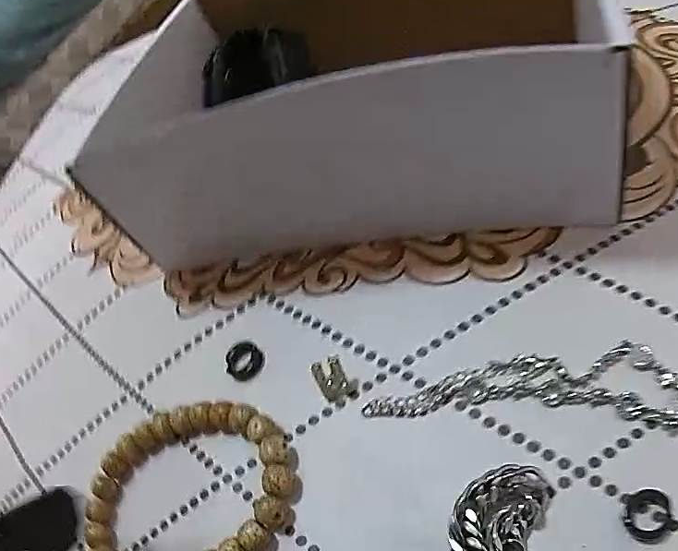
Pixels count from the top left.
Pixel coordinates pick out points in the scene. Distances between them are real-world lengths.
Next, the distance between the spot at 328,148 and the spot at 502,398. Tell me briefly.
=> Roughly 3.5 inches.
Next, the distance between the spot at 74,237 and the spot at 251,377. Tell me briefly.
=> Roughly 6.8 inches.
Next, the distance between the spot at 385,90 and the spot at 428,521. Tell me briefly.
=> Roughly 4.6 inches.
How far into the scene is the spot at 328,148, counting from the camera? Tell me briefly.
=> Close to 6.6 inches.
